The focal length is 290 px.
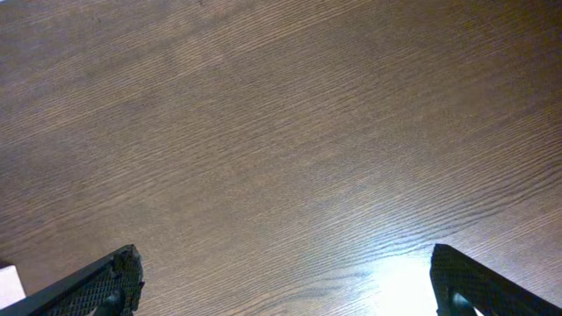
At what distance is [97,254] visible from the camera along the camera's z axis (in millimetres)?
292

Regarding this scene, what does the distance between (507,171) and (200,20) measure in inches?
15.02

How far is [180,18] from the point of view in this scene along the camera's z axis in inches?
12.25

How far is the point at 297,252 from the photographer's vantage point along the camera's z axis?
0.991ft

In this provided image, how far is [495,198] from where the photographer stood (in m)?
0.315

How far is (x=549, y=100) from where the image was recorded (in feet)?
1.066

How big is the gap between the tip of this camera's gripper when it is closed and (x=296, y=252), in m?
0.218

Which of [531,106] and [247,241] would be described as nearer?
[247,241]

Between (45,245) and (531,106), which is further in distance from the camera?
(531,106)

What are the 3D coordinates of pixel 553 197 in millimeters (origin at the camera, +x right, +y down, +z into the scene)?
(310, 45, 319)

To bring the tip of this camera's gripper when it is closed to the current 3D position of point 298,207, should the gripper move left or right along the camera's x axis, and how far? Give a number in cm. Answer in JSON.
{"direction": "right", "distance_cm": 2.1}

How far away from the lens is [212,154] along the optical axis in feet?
0.997

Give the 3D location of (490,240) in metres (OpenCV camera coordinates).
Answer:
(0.235, 0.092, 0.312)

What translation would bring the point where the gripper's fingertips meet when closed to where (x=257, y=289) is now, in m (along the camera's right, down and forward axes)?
(-0.022, 0.104, 0.203)

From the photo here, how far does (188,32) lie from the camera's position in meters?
0.311

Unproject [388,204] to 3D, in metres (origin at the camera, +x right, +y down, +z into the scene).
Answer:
(0.120, 0.052, 0.309)

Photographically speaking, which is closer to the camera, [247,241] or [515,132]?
[247,241]

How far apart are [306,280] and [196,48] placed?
0.276m

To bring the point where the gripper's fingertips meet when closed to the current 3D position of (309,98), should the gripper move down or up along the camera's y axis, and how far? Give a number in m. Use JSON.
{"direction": "up", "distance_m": 0.099}

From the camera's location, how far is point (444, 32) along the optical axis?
0.324 meters

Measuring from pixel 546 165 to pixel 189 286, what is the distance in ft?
1.369

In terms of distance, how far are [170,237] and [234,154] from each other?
109mm

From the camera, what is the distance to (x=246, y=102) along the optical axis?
1.014 feet

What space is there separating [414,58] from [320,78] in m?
0.110

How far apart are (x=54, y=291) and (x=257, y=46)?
293 mm
